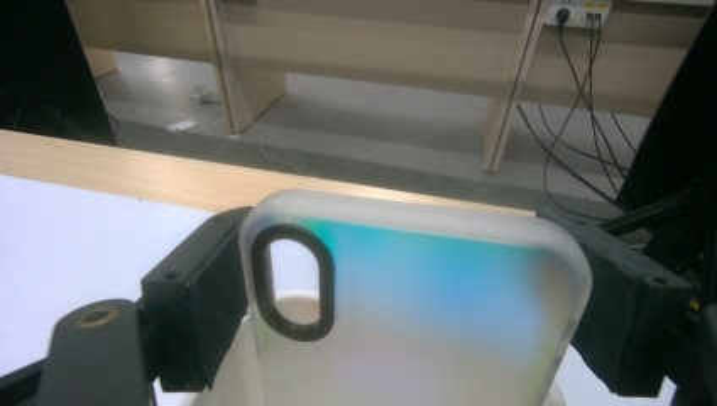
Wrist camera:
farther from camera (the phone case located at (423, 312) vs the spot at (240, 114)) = spot at (240, 114)
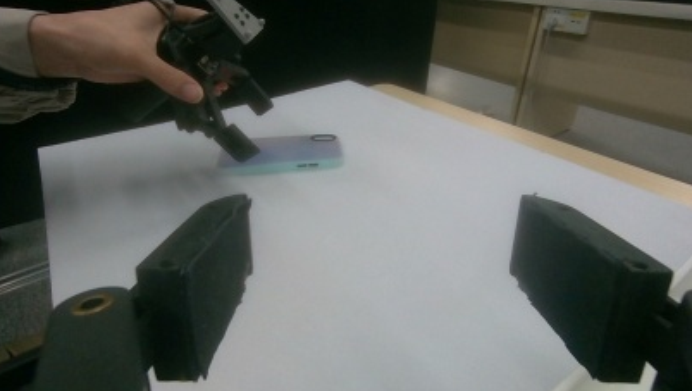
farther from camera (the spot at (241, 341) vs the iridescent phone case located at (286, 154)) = iridescent phone case located at (286, 154)
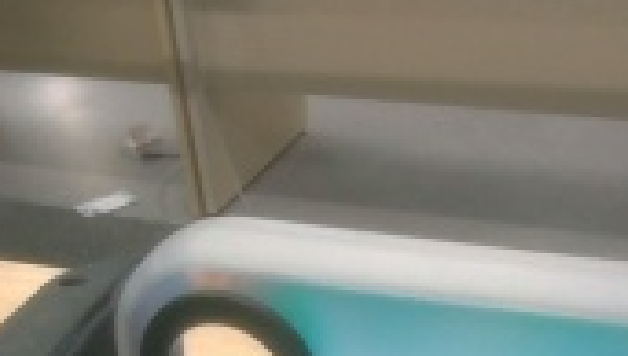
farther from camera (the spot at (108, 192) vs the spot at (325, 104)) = spot at (325, 104)
